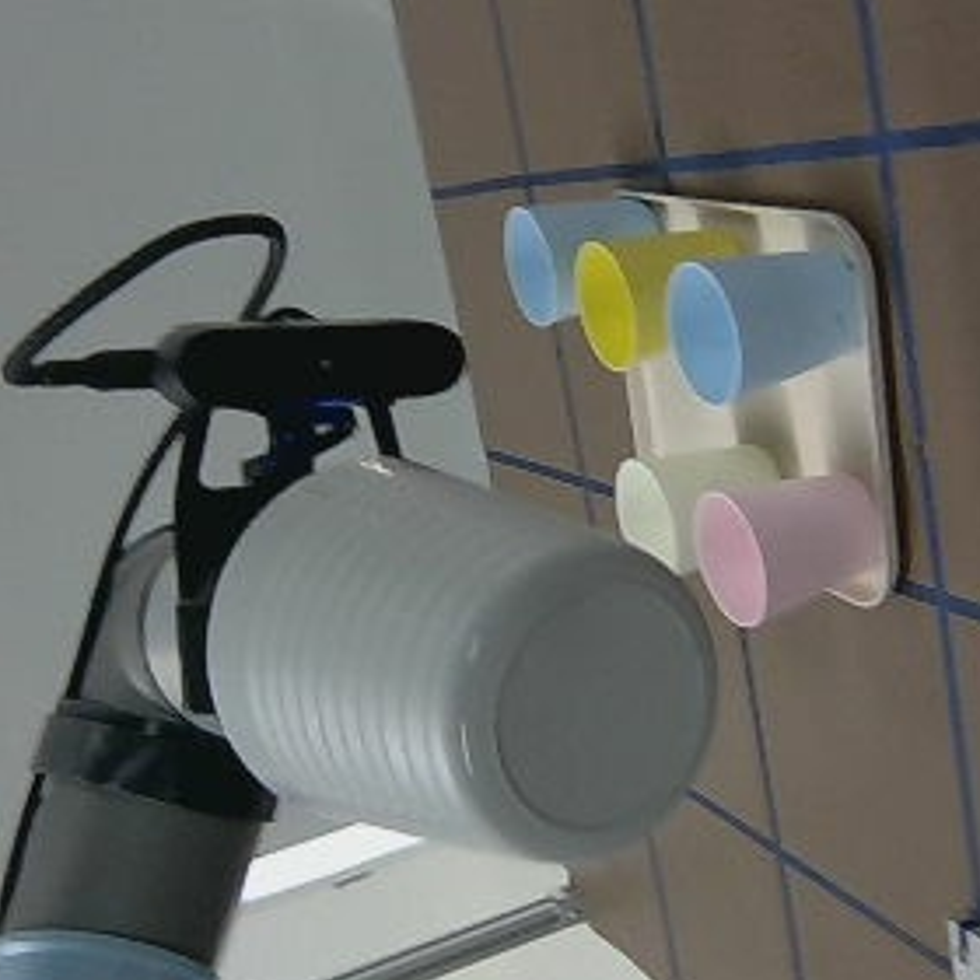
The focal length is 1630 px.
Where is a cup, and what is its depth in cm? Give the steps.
Position in the image: (754, 320)
Edges: (670, 337), (858, 318)
Size in the image = sqrt((858 - 670)**2 + (337 - 318)**2) = 189 px
Actual size ~ 10.1 cm
Depth = focal length * actual size / size in the image = 1630 * 10.1 / 189 = 87.1 cm
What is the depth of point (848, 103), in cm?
80.6
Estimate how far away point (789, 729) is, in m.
1.064
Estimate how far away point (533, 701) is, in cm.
34.8
